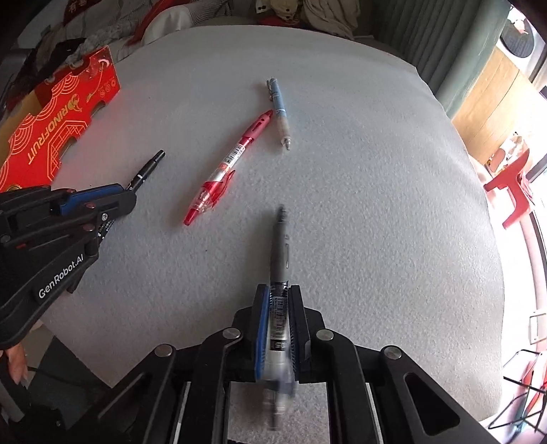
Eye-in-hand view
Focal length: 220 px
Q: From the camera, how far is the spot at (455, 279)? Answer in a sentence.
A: The spot at (455, 279) appears at a camera distance of 13.7 centimetres.
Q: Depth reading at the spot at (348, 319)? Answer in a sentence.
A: From the lens, the spot at (348, 319) is about 12.1 centimetres away.
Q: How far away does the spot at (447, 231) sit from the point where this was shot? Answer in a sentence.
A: Seen from the camera, the spot at (447, 231) lies at a depth of 15.9 centimetres.
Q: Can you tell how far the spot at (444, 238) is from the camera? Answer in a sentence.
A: The distance between the camera and the spot at (444, 238) comes out to 15.5 centimetres.
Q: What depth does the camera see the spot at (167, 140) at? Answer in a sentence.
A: The distance between the camera and the spot at (167, 140) comes out to 18.2 centimetres.
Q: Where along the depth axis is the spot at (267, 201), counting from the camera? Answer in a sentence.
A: The spot at (267, 201) appears at a camera distance of 15.6 centimetres.
